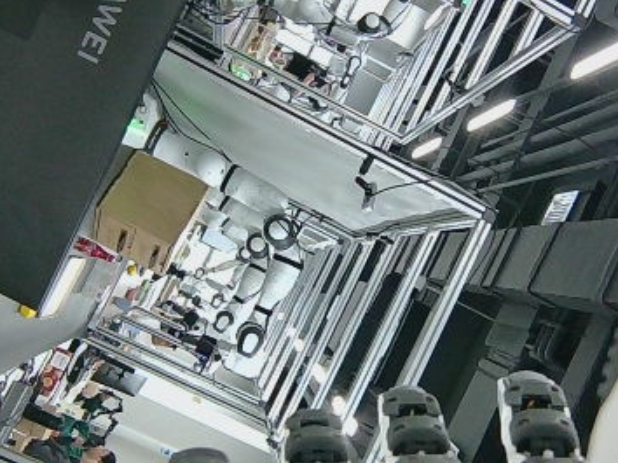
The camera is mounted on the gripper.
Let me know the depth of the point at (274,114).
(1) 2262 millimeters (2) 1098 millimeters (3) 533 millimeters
1
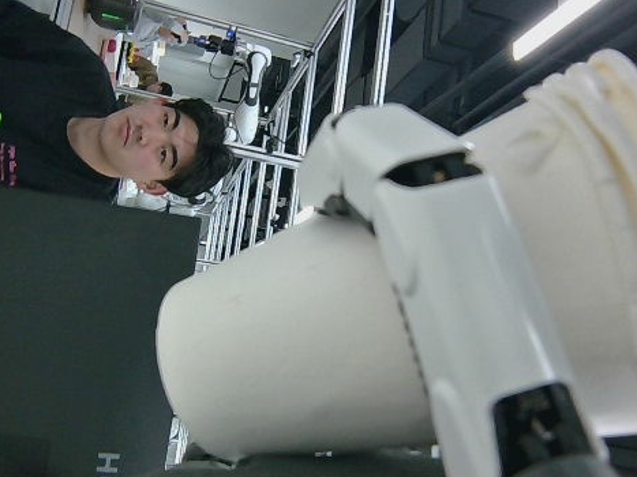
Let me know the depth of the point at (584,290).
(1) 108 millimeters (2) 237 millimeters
1
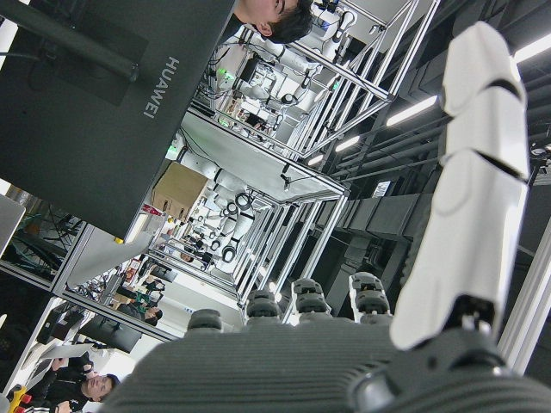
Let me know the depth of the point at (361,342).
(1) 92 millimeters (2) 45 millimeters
1
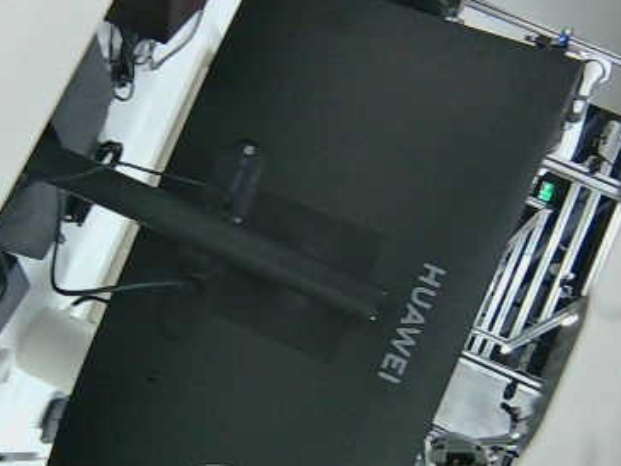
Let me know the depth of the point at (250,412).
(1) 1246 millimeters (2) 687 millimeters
2
